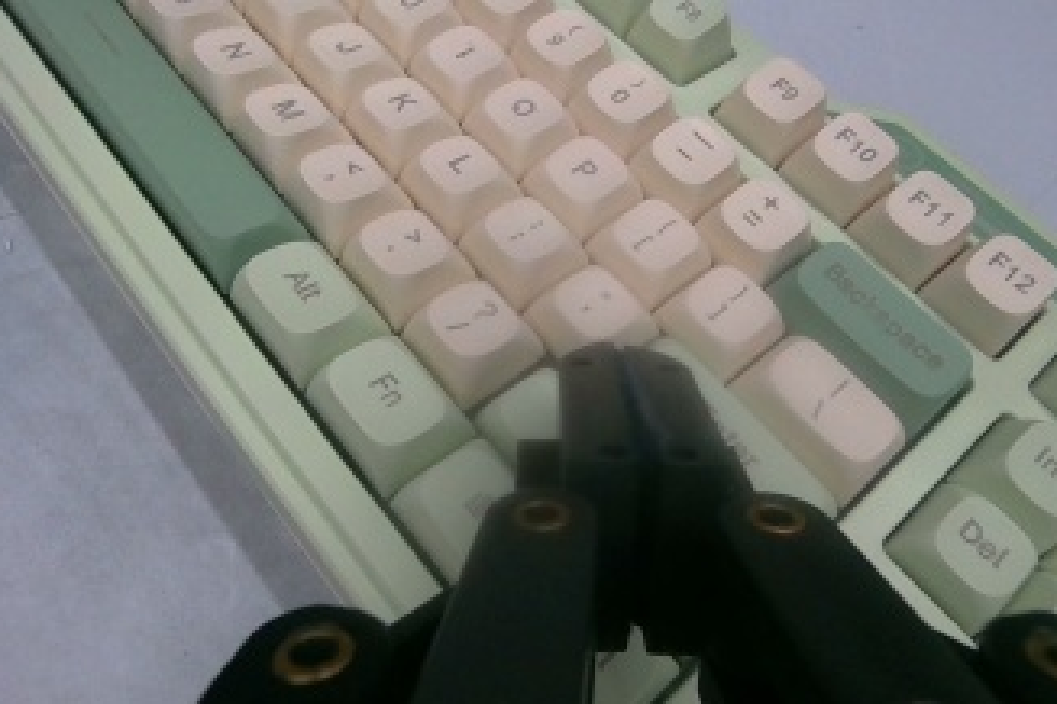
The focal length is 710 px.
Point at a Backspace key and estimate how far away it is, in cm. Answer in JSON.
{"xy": [880, 324], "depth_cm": 12.2}
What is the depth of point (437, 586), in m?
0.101
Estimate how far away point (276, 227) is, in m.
0.119
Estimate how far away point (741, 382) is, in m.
0.120
